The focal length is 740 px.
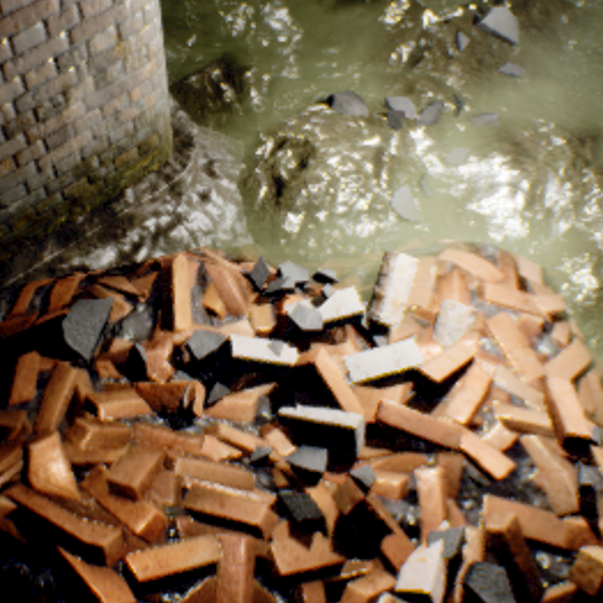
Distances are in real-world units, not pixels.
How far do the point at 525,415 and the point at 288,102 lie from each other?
2.10m

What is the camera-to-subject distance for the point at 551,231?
3891 millimetres

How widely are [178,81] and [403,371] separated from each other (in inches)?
82.1

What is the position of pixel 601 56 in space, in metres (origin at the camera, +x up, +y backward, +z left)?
(1.50, -4.56, -1.76)

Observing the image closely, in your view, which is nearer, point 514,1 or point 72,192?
point 72,192

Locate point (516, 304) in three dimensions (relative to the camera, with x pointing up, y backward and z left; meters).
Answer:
(0.02, -3.57, -0.94)

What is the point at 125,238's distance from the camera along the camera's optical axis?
355 cm

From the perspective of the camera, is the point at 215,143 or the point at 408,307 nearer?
the point at 408,307

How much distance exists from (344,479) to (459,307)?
96 cm

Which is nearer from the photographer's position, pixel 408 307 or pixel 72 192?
pixel 72 192

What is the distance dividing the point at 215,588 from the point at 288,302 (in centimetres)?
125

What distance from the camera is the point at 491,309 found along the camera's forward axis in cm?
354

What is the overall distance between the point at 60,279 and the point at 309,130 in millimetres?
1447

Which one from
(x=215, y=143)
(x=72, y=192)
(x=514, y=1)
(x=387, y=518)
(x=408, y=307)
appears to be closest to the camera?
(x=387, y=518)

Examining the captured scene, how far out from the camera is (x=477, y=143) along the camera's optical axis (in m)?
4.08

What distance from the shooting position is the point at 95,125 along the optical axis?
9.54ft

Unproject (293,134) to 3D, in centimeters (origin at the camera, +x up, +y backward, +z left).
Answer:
(88, -378, 5)

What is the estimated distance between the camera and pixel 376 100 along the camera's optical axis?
421 centimetres

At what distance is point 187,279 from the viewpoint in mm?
3216

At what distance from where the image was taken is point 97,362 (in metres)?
2.93

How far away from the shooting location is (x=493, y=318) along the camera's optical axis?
352cm

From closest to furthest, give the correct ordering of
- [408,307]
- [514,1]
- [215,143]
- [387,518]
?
[387,518]
[408,307]
[215,143]
[514,1]

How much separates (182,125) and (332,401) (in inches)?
61.5
